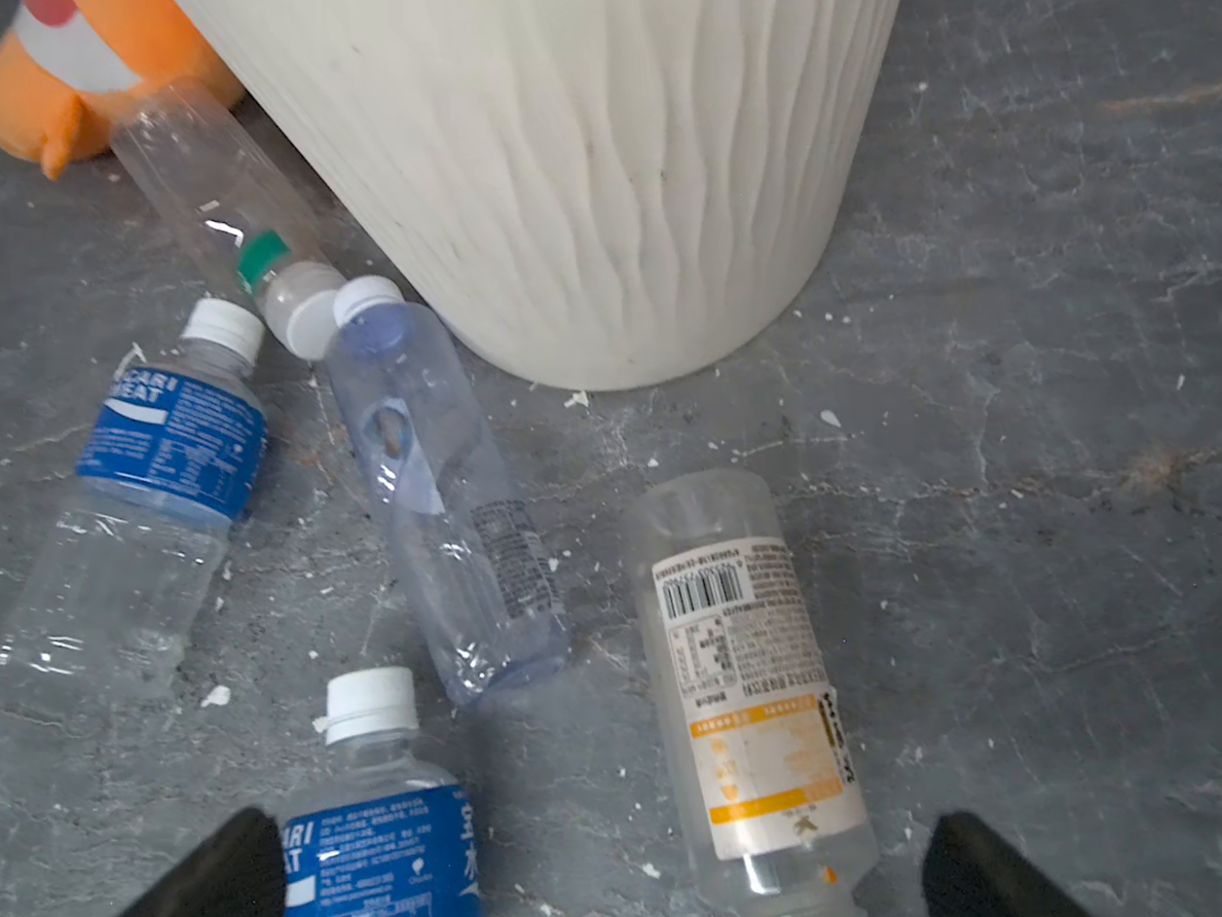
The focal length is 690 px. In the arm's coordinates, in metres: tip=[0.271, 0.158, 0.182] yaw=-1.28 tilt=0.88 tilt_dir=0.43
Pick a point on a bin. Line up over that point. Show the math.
Bin: pixel (571, 98)
Spot straight below the gripper: (674, 795)
Offset right in the picture ≈ -0.008 m
Offset up in the picture ≈ 0.143 m
Picture right, in the arm's axes = (cos(yaw), sin(yaw)) = (cos(-1.28), sin(-1.28)) = (0.287, -0.958)
Picture up, in the arm's axes = (-sin(yaw), cos(yaw)) = (0.958, 0.287)
Move = offset right × picture right + offset up × picture up = -0.008 × (0.287, -0.958) + 0.143 × (0.958, 0.287) = (0.135, 0.049) m
Goal = tip + move = (0.271, 0.158) + (0.135, 0.049) = (0.406, 0.207) m
Distance to move = √(0.135² + 0.049²) = 0.144 m
Already lined up (within 0.02 m)? 0.144 ≥ 0.02, so no
